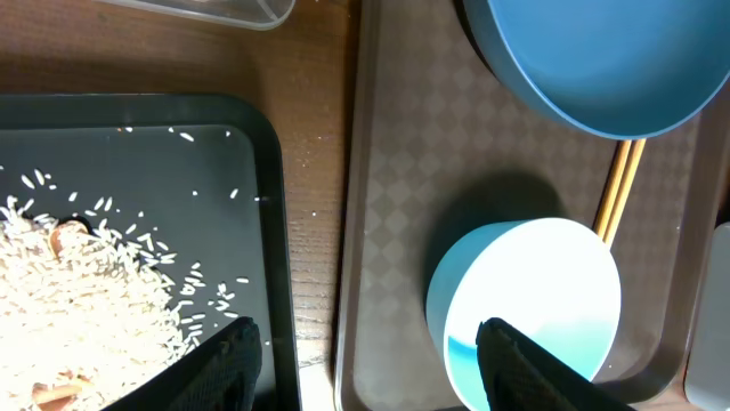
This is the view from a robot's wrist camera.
### Would a 20 centimetres advance of the TCP along its approach vector fall short of the bowl seen at (528, 273)?
No.

### How far do I need to slide sideways to line up with the bowl seen at (528, 273), in centimetres?
Right: 10.7 centimetres.

### If the gripper were to line up with the black tray seen at (66, 137), would it shift left or right?
Left.

### How far should I advance the hand so its fingertips are level with the black tray seen at (66, 137), in centimetres?
8.9 centimetres.

